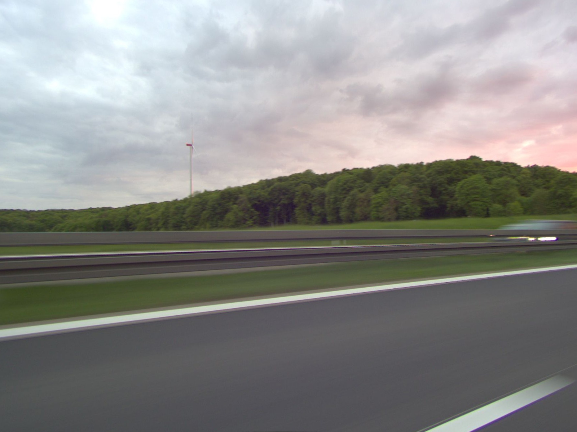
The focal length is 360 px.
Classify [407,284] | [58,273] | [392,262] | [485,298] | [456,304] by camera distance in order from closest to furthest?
[58,273] < [456,304] < [485,298] < [407,284] < [392,262]

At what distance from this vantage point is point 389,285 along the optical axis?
25.0 feet

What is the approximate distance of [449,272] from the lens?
9534 millimetres

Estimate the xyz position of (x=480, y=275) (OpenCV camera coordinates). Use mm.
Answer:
(4985, 1494, 9283)

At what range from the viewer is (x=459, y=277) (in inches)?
350

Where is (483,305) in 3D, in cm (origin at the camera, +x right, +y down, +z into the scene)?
(335, 149, 612)

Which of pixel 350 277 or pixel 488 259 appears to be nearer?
pixel 350 277

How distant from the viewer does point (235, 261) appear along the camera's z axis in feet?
22.6

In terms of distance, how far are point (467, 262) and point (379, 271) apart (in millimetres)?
4188

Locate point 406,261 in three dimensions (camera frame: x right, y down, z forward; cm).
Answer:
(333, 123, 1003)

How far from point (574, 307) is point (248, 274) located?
20.7 ft

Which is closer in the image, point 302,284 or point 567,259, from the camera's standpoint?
point 302,284

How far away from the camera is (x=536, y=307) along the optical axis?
6153 mm

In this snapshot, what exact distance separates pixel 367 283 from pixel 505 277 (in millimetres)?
4070

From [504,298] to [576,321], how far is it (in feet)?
4.69

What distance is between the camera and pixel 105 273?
566 cm

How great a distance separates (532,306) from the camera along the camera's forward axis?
6139 mm

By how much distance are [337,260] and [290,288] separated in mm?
1619

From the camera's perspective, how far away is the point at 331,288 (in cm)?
731

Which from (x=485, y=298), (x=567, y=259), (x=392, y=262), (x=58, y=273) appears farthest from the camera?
(x=567, y=259)

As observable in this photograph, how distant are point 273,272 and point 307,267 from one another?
1008mm

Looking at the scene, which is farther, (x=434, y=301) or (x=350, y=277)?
(x=350, y=277)

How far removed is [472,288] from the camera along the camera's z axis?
301 inches
